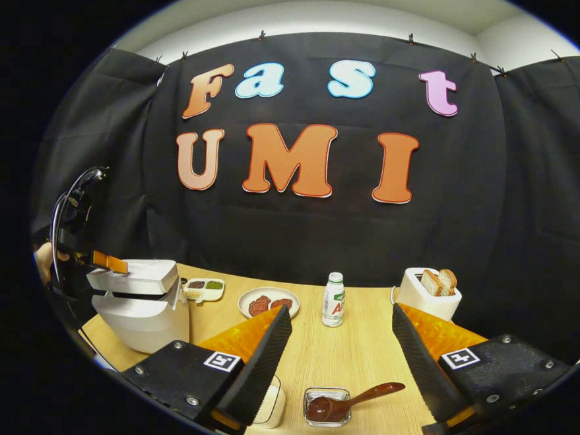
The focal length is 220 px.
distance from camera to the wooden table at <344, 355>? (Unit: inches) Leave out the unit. 15.2
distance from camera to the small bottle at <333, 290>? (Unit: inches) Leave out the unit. 19.1
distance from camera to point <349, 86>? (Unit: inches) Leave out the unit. 26.5
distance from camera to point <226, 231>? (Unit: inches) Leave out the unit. 36.3
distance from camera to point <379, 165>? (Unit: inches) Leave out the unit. 27.8
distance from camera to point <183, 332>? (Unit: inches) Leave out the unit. 15.4
